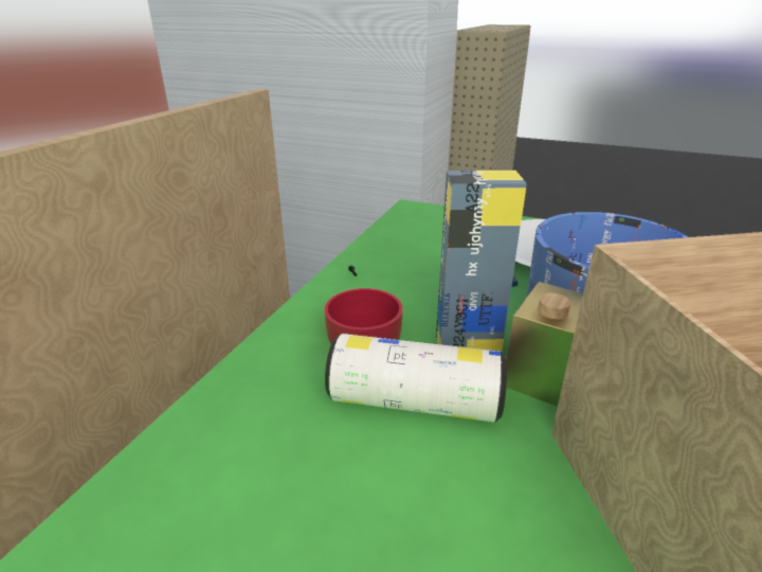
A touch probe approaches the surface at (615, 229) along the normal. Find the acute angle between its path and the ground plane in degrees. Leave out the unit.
1
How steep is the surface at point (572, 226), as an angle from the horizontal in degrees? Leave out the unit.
89
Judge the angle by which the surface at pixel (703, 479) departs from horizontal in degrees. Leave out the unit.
90
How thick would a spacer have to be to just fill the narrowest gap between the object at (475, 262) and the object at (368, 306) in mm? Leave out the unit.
32
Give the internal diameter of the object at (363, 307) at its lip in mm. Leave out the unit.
67
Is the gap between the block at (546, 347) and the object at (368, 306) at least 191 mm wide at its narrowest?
No.
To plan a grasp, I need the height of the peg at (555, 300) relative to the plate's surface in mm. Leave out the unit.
9
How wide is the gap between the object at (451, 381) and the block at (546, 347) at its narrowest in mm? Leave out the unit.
10
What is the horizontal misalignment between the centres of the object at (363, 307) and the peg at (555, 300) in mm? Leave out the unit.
167
